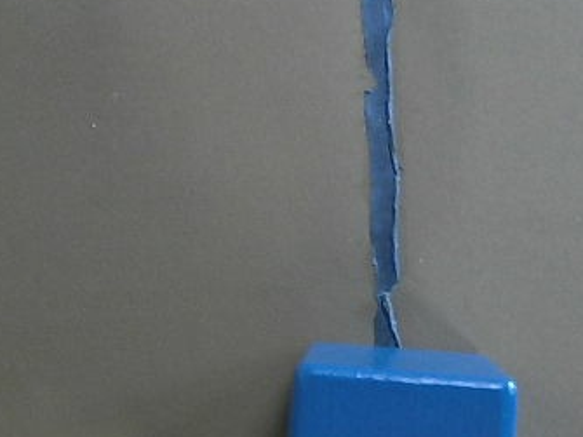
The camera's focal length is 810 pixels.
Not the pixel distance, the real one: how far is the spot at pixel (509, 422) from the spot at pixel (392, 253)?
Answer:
6.6 cm
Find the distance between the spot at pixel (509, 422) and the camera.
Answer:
17.3 cm
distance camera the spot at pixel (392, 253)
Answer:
22.6 cm
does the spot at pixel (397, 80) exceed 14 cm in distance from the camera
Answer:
yep
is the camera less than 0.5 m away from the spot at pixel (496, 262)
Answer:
yep
